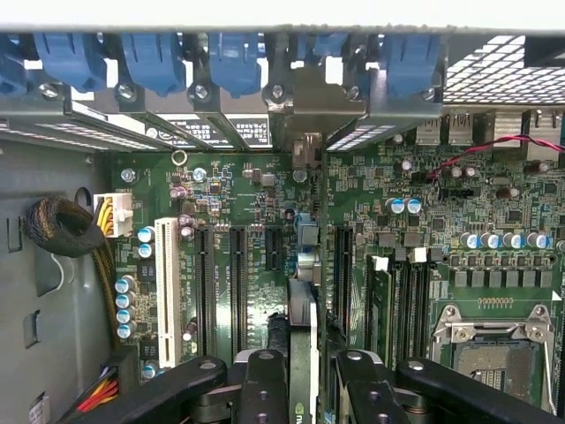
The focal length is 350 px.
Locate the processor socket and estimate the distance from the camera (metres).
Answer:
(494, 349), 0.212 metres

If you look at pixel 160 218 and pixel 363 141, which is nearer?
pixel 363 141

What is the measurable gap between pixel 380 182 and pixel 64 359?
0.192 m

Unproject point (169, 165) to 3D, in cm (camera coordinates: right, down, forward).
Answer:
(-6.5, -2.9, 20.1)

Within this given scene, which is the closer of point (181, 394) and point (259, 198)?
point (181, 394)

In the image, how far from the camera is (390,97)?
93mm

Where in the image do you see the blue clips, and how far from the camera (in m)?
(234, 62), 0.080 m

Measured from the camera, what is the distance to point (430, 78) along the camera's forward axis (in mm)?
83

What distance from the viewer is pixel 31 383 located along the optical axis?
0.488 feet

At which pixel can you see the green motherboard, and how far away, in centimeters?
(494,230), 20.7 centimeters

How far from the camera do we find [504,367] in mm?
213

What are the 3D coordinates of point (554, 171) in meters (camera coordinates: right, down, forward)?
(0.163, -0.026, 0.205)

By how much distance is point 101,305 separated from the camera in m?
0.202

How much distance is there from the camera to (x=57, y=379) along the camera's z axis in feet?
0.543

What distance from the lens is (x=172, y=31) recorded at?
5.4 centimetres

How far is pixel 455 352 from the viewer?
0.211m

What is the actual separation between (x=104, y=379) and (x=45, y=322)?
48 mm

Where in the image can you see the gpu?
[302,319]

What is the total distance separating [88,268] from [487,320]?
23.7cm

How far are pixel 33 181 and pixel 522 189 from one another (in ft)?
0.843

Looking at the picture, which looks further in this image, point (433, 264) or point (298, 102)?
point (433, 264)
